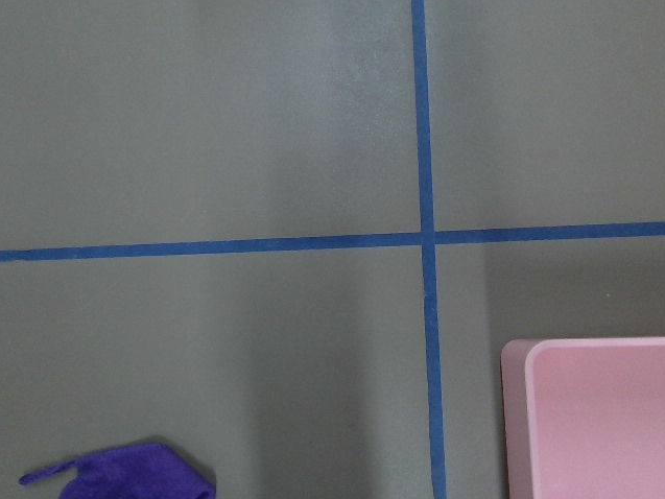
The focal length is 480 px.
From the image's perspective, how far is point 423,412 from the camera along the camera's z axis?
35.9 cm

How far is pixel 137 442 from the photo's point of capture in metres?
0.385

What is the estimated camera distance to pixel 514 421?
1.018ft

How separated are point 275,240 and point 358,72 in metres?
0.151

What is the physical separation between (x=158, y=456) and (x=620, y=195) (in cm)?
40.1

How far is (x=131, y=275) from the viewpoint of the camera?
397 millimetres

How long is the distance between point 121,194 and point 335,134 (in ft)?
0.609

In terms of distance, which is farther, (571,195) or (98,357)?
(98,357)

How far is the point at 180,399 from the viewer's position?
0.384 metres

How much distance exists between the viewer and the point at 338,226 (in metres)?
0.380

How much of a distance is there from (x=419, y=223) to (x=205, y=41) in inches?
9.31

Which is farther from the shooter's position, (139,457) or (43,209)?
(43,209)

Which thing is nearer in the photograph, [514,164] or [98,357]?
[514,164]

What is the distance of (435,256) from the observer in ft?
1.209

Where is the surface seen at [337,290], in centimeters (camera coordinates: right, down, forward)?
(0.4, 3.2, 37.5)

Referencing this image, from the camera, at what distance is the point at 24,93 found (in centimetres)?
42.4

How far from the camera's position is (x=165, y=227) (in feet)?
1.302

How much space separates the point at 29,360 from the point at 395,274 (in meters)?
0.311

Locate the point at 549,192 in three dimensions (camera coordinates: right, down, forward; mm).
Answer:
(163, -43, 362)

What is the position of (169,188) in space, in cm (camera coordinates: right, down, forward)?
(-13.5, -5.0, 39.9)

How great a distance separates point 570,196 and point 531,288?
7.5cm
